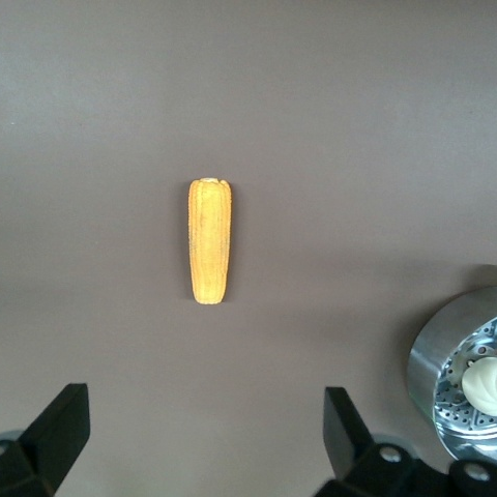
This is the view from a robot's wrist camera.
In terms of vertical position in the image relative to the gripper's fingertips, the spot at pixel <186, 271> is further up.
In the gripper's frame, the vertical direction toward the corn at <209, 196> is up.
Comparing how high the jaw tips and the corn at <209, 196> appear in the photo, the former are lower.
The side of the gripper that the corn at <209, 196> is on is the left.
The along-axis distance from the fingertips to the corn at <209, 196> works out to 0.308 m.
